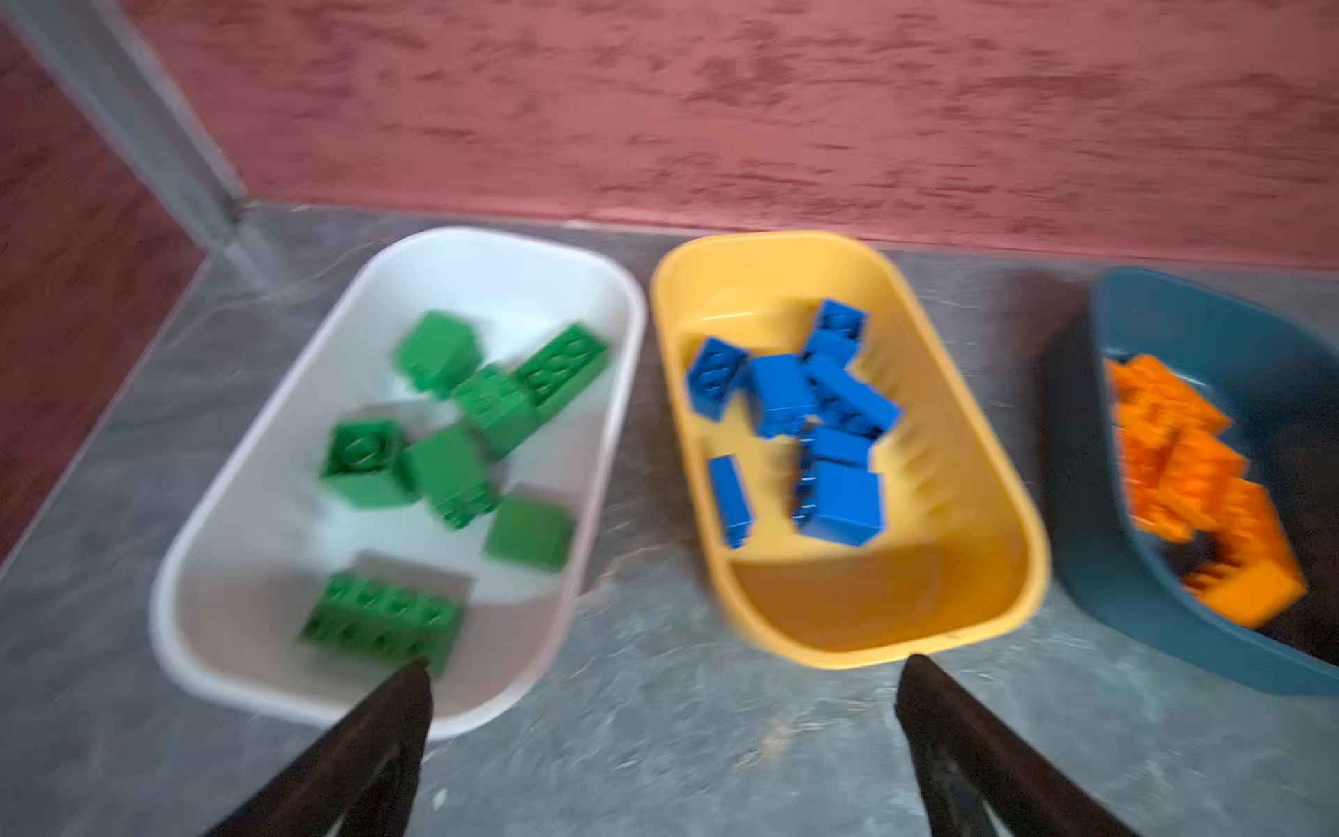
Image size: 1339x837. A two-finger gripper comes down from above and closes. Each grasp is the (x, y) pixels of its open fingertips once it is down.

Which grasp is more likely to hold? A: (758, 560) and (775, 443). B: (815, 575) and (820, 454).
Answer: B

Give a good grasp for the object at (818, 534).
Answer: [[808, 580], [852, 457]]

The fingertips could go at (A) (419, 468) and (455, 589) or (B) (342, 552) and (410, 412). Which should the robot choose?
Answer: B

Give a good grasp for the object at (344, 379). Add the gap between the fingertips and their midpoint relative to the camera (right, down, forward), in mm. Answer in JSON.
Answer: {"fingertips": [[419, 429], [456, 540]], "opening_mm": 71, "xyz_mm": [-128, 35, 267]}

